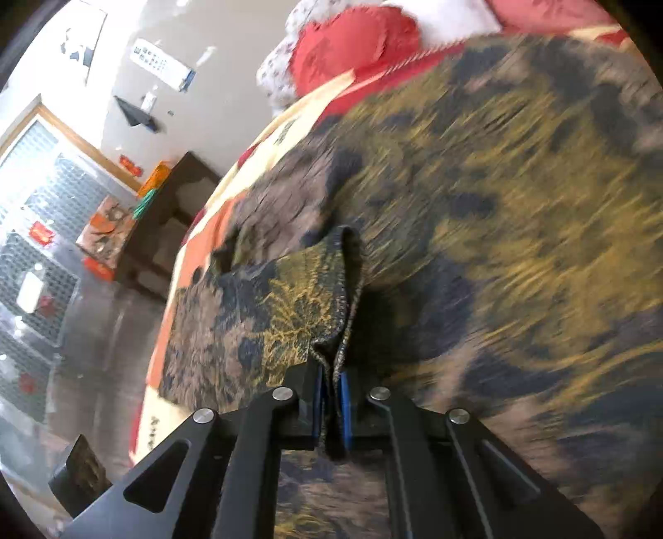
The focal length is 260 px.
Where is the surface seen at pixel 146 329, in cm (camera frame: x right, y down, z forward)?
(-177.5, 49.0, 193.2)

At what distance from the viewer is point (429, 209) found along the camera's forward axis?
10.3cm

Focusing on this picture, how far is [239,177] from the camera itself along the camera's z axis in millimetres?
300

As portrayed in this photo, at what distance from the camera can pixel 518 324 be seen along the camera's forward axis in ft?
0.234

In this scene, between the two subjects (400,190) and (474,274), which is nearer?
(474,274)

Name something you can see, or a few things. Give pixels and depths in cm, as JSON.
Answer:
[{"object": "cloth", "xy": [332, 315], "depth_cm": 10.0}]

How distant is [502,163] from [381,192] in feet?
0.202

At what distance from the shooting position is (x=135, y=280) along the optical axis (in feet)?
5.458

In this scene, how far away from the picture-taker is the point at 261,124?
1.165 m

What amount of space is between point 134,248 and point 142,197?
45.9 cm

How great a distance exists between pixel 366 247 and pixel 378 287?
2.3 centimetres

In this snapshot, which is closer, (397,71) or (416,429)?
(416,429)

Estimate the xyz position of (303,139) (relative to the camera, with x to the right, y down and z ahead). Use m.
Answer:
(-0.022, -0.108, 0.177)

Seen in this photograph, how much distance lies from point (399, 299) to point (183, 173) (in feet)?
5.871

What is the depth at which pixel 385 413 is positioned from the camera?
6.7 centimetres

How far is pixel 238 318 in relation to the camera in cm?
14.3

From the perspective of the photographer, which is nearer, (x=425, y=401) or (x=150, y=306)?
(x=425, y=401)

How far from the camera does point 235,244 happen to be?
19.1cm
